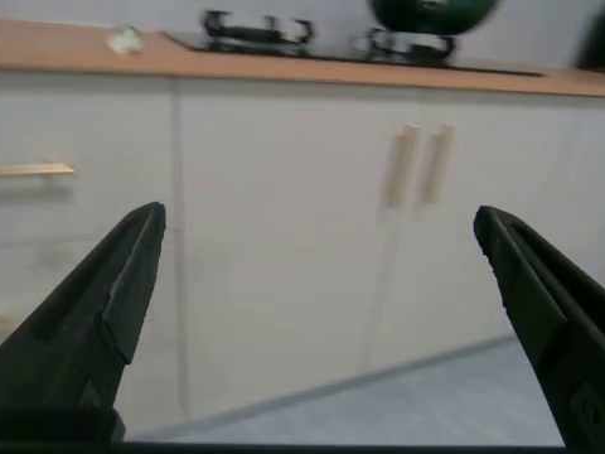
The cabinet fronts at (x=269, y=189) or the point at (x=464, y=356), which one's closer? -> The cabinet fronts at (x=269, y=189)
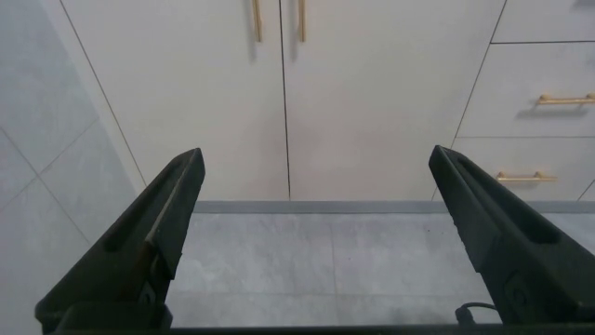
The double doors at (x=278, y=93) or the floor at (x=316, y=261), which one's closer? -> The double doors
